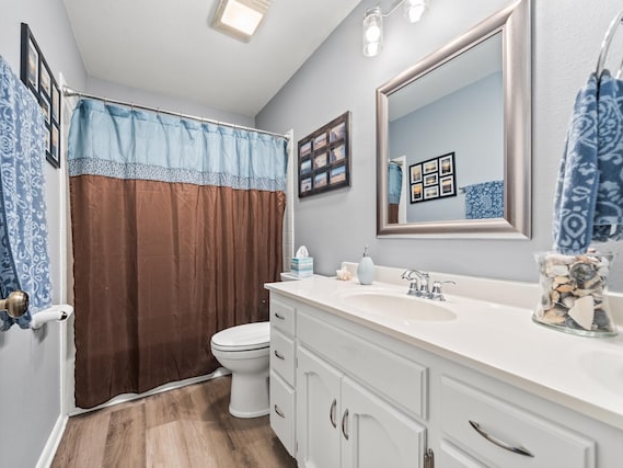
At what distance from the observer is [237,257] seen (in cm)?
211

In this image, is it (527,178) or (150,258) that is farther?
(150,258)

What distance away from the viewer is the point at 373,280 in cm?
143

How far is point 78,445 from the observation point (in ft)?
4.44

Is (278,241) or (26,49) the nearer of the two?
(26,49)

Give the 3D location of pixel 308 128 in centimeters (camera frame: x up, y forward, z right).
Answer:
(79, 205, -3)

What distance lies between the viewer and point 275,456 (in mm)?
1317

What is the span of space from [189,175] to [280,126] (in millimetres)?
930

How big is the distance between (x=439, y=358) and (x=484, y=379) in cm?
10

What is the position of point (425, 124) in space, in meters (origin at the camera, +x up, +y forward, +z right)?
(0.50, 1.25, 0.51)

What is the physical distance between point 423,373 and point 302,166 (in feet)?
5.62

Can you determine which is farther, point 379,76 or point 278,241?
point 278,241

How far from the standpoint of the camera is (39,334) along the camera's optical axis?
118 cm

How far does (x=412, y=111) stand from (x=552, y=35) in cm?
51

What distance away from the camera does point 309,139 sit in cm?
201

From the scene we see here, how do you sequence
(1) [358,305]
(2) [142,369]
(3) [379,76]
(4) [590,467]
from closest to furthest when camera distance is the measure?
(4) [590,467]
(1) [358,305]
(3) [379,76]
(2) [142,369]

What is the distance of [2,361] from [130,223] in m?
1.05

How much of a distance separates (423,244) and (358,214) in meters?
0.45

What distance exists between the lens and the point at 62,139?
1.54 metres

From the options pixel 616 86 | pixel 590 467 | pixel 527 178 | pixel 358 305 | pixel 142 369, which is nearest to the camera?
pixel 590 467

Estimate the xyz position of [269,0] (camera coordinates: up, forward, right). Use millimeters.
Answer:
(1252, 1453, -226)

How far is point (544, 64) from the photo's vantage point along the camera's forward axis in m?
0.89

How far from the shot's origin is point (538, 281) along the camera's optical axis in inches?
35.7
